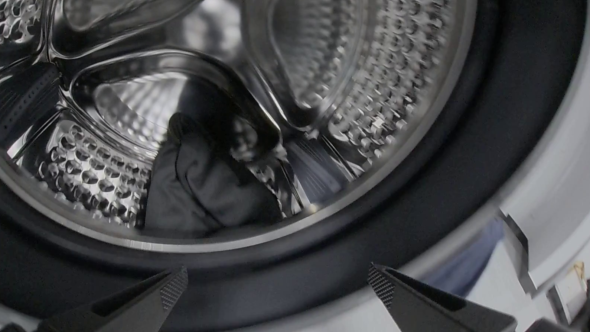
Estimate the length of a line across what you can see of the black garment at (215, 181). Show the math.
True size ≈ 14.7 cm
Endpoints: (152, 172), (268, 190)
Apparent size = √((268 - 152)² + (190 - 172)²) = 117 px
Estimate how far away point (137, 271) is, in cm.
11.6
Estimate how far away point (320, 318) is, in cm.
11.5
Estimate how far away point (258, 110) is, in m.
0.314
